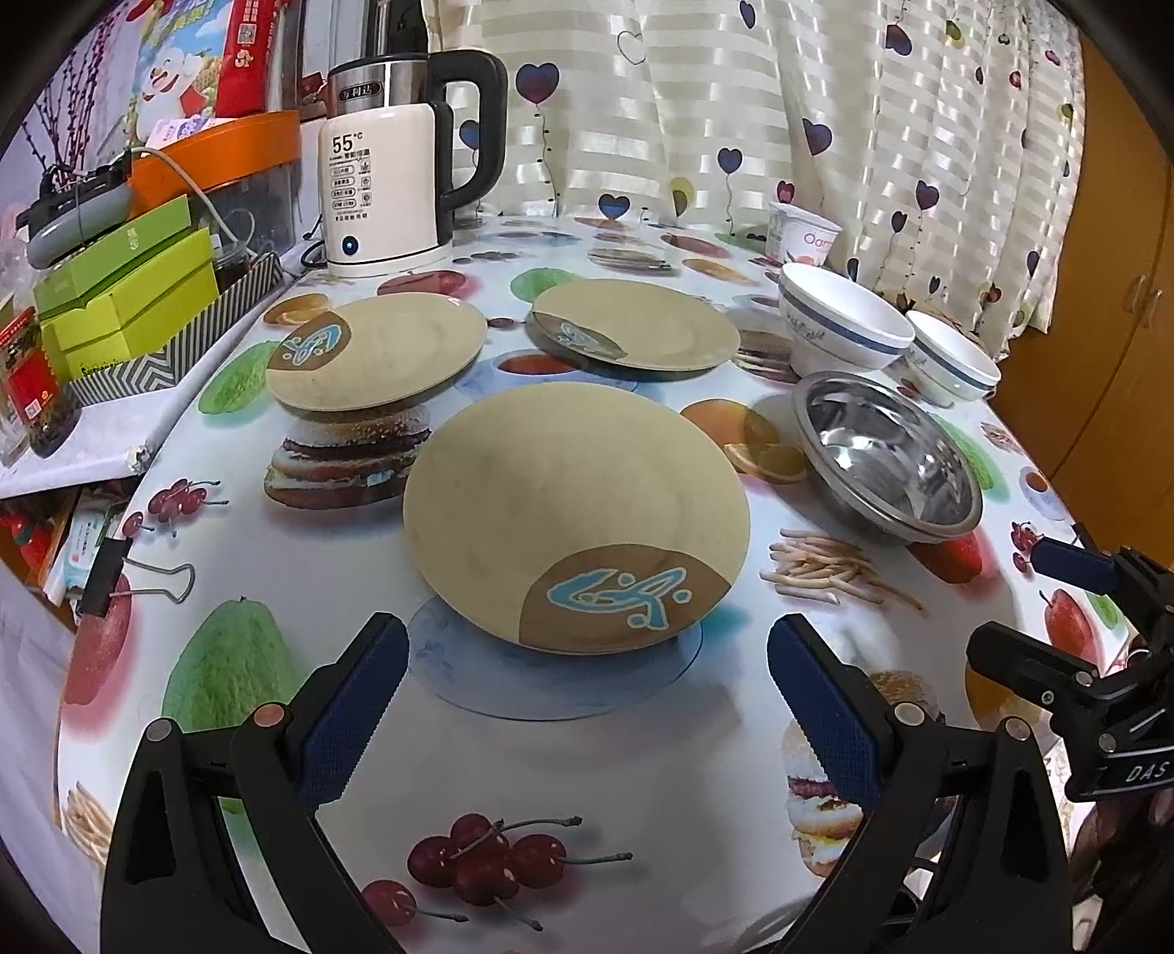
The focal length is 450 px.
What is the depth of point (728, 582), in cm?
16.8
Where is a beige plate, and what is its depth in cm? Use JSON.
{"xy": [572, 518], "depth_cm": 19.4}
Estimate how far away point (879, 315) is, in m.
0.29
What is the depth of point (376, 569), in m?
0.17
